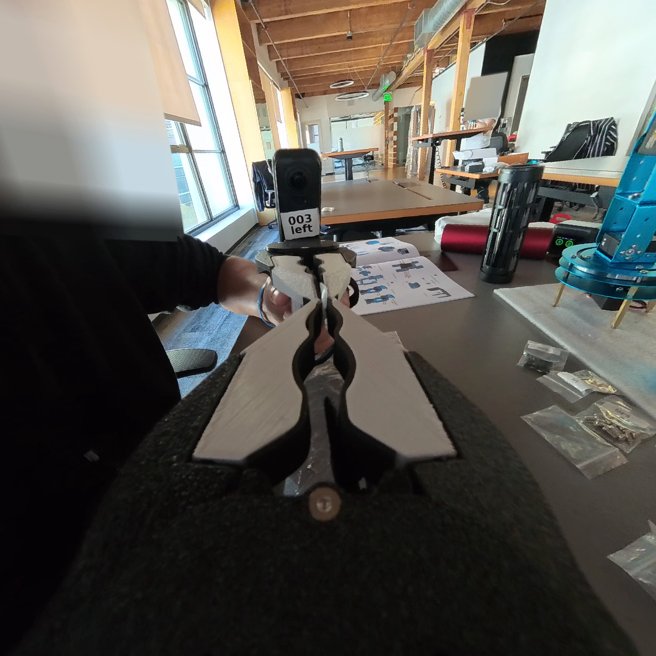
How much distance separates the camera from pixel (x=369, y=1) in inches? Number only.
178.2
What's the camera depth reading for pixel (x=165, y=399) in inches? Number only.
14.0
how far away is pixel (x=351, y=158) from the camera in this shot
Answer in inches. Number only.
142.4
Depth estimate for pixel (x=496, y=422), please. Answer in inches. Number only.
10.0
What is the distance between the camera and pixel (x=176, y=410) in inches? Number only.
2.9
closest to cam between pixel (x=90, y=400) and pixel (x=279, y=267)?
pixel (x=279, y=267)
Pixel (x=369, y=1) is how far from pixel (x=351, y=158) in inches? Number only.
129.6
